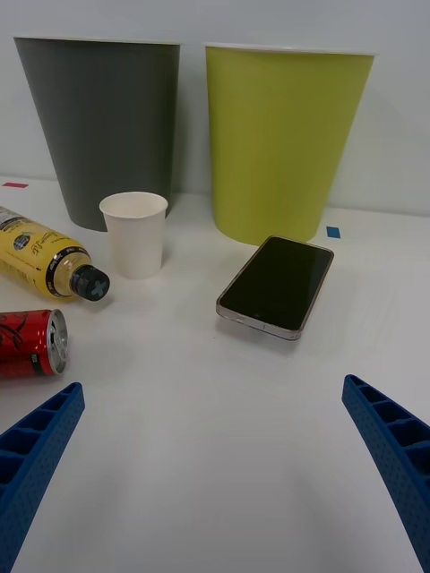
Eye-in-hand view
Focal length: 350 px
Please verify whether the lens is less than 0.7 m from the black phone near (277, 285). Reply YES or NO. YES
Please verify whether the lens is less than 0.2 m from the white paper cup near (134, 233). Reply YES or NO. NO
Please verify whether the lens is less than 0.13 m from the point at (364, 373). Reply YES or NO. NO
